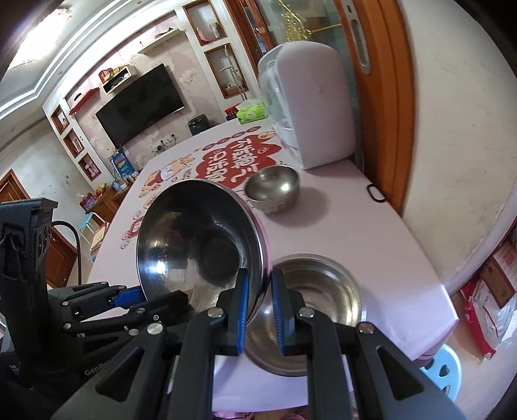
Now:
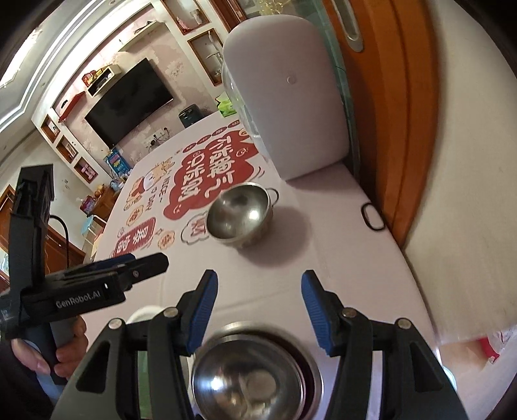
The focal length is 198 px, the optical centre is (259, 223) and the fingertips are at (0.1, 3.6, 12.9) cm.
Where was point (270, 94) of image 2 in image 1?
[306, 99]
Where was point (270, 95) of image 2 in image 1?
[306, 99]
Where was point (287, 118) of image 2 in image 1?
[314, 118]
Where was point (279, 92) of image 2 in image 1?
[312, 98]
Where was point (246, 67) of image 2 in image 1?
[292, 77]
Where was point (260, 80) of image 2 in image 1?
[300, 88]
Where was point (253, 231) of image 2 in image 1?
[286, 196]
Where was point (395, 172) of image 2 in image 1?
[390, 163]
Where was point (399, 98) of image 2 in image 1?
[392, 112]
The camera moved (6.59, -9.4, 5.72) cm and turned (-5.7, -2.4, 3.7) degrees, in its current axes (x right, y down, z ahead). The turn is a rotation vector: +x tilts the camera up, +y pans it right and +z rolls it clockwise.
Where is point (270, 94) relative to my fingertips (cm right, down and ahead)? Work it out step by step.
Match in image 1: (306, 99)
Lens distortion: too large to triangulate
Depth by eye ≈ 21.8 cm
Right of the camera ≈ 1.5 cm
Down from the camera ≈ -16.7 cm
Offset = (right, down, depth) - fingertips = (1.5, -16.7, 21.8) - (0.1, 3.6, 12.9) = (1.4, -20.3, 8.9) cm
Is that point where the fingertips would close? no
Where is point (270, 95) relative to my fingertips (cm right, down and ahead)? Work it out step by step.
Match in image 1: (306, 99)
Lens distortion: too large to triangulate
Depth by eye ≈ 21.9 cm
Right of the camera ≈ 1.5 cm
Down from the camera ≈ -16.7 cm
Offset = (right, down, depth) - fingertips = (1.5, -16.7, 21.9) - (0.1, 3.6, 12.9) = (1.4, -20.3, 9.0) cm
Is that point where the fingertips would close? no
